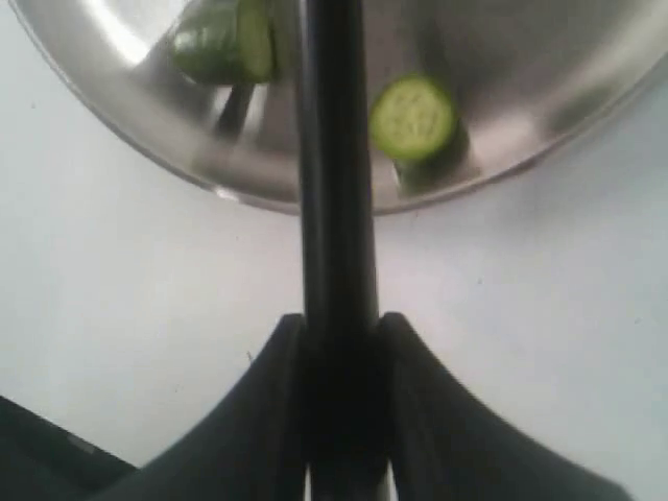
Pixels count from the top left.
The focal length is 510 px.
[request] Check whether the distance from the camera to the point located at column 336, row 157 exceeds 4 centimeters.
[reply] Yep
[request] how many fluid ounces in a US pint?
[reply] There are 16 US fluid ounces in a US pint.
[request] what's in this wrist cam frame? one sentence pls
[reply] A blurry view of a dark gripper holding a long black object in front of a shiny metal dish with green cucumber-like pieces in it.
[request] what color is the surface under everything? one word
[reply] White
